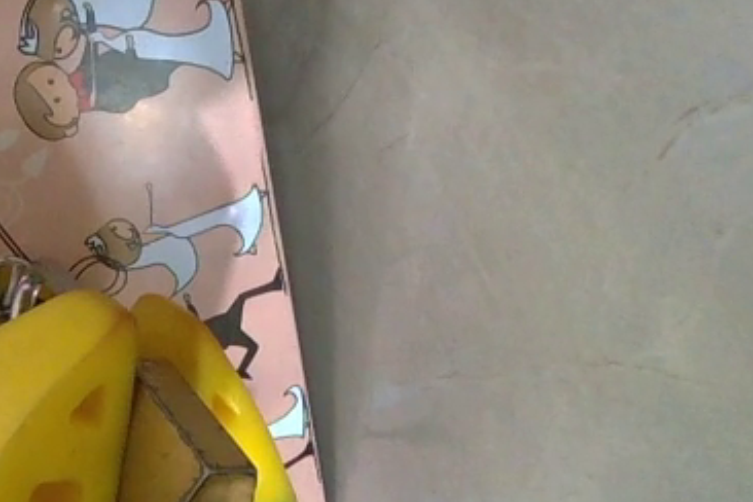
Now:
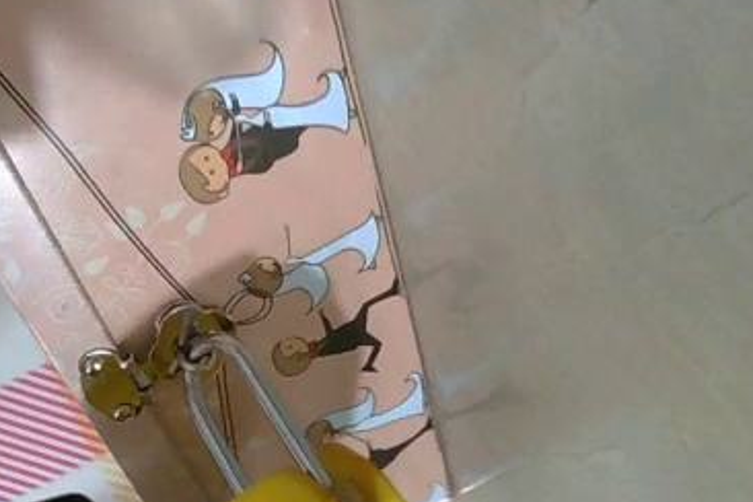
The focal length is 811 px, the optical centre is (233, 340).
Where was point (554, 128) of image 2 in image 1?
[704, 198]
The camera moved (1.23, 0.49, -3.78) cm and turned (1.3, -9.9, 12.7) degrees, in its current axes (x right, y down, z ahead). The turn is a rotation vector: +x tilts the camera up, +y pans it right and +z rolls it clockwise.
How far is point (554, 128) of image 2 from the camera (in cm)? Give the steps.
In image 1: (704, 198)
Lens distortion: small
Corrected for the turn = (704, 198) rotated by (-1.3, 9.9, -12.7) degrees = (861, 72)
Disparity in x = 861 - 554 = 307 px
Pixels from centre = 861 - 233 = 628 px
Depth = (focal length · move right - pixels from centre · move ahead) / disparity = (811 · 1.23 - 628 · (-3.78)) / 307 = (997.53 - (-2373.84)) / 307 = 3371.37 / 307 = 11.0 cm
